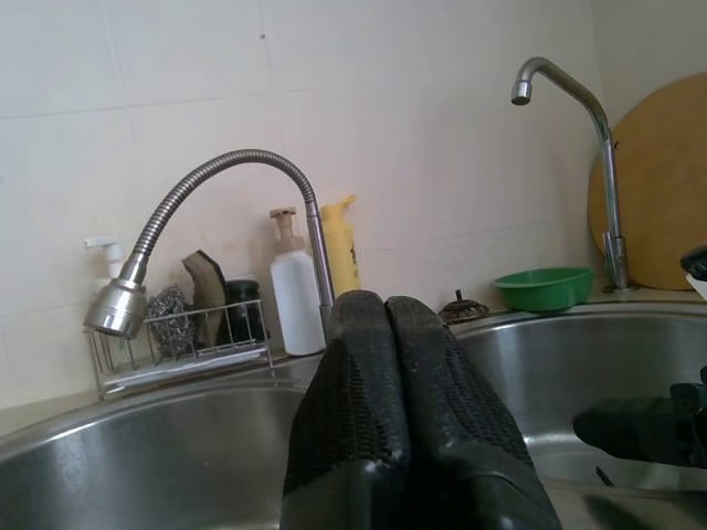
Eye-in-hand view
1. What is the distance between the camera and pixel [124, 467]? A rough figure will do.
approx. 0.43 m
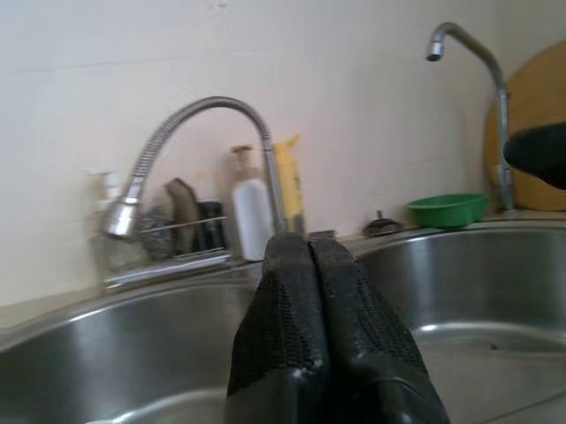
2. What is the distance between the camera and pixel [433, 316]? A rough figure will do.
approx. 0.57 m
